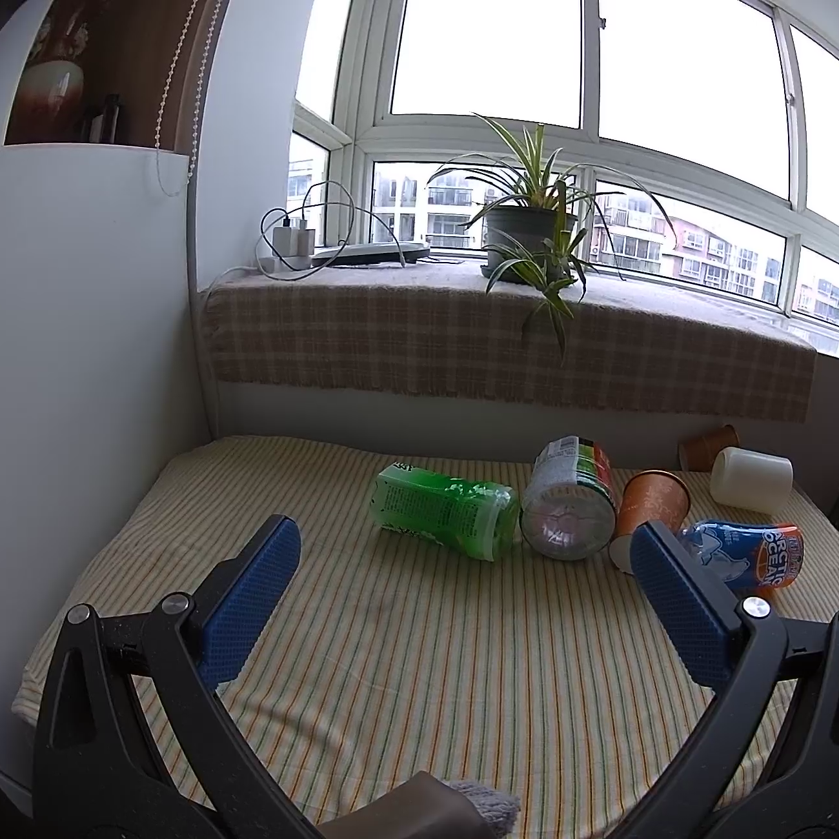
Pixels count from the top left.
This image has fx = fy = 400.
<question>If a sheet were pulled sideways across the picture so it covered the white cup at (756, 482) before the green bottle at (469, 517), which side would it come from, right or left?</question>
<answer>right</answer>
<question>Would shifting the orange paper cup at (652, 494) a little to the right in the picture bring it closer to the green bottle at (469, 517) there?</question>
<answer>no</answer>
